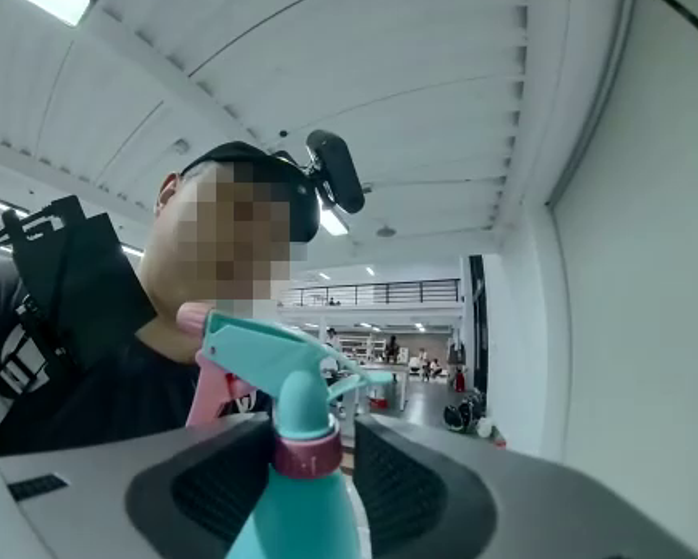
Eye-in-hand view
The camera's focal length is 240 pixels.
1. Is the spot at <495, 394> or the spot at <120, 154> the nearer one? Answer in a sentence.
Between the spot at <495, 394> and the spot at <120, 154>, the one closer to the camera is the spot at <120, 154>.
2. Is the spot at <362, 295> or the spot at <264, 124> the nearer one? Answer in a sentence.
Between the spot at <362, 295> and the spot at <264, 124>, the one closer to the camera is the spot at <264, 124>.
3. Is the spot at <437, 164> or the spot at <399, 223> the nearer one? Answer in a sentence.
Between the spot at <437, 164> and the spot at <399, 223>, the one closer to the camera is the spot at <437, 164>.
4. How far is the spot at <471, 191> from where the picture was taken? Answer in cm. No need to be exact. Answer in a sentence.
The distance between the lens and the spot at <471, 191> is 224 centimetres.
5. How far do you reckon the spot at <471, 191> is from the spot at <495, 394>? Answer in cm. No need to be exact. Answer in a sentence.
A straight line from the spot at <471, 191> to the spot at <495, 394> would be 275 centimetres long.
